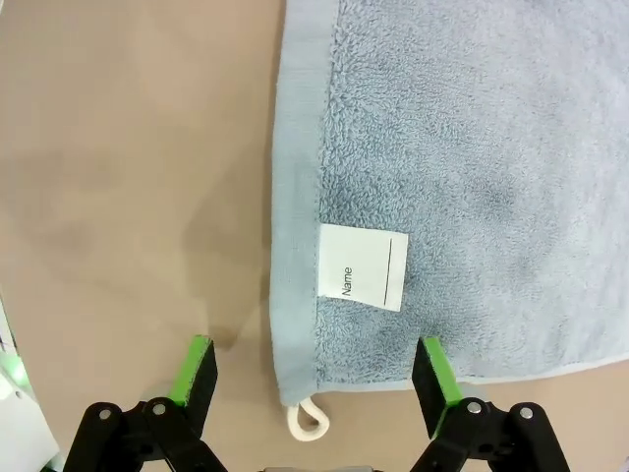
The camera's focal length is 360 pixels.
Query: How wide is the white label near (363, 268) where the fingers would close on it?
a: 8 cm
b: 5 cm
c: 3 cm
Result: c
Query: What's the camera's distance to the white label near (363, 268)?
a: 7 cm
b: 14 cm
c: 29 cm
d: 3 cm
Result: b
